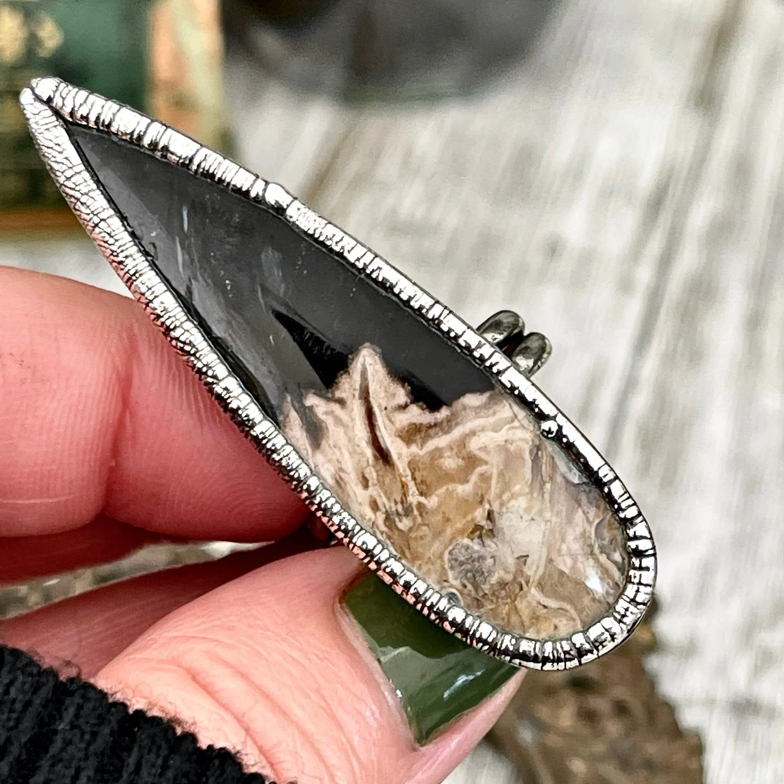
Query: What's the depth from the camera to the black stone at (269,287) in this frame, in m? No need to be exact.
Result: About 0.08 m from the camera.
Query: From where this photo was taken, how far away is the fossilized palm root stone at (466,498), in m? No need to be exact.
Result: 0.08 m or so.
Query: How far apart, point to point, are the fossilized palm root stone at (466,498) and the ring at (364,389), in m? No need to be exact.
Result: I'd say 0.01 m.
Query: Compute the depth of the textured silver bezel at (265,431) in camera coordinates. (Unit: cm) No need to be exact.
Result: That's 8 cm.
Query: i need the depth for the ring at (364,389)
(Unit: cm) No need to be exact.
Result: Approximately 8 cm.
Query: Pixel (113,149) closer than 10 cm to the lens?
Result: yes
